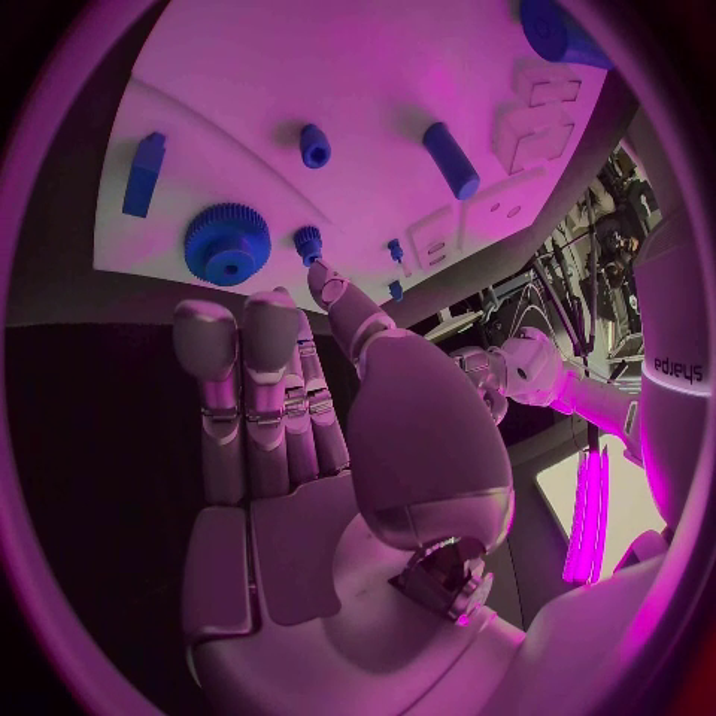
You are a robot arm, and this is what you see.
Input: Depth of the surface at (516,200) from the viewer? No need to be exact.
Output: approx. 6 inches
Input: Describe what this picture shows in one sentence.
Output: A robot hand reaches toward a pale board holding several blue parts, all under pink-purple light.
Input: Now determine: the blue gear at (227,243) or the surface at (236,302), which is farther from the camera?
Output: the surface at (236,302)
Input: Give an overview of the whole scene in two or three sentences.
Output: A jointed robot hand is seen up close through a round, wide-angle view, with its fingers pointing toward a pale board of blue gears and pegs. Another robotic arm and some cluttered equipment with cables are visible on the right. Pink-purple light colours much of the scene.
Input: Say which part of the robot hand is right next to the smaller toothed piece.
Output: The tip of the robot hand's thumb is right next to the smaller toothed piece.
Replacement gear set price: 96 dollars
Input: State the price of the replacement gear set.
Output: 96 dollars
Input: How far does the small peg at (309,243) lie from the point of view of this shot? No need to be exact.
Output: approx. 6 inches
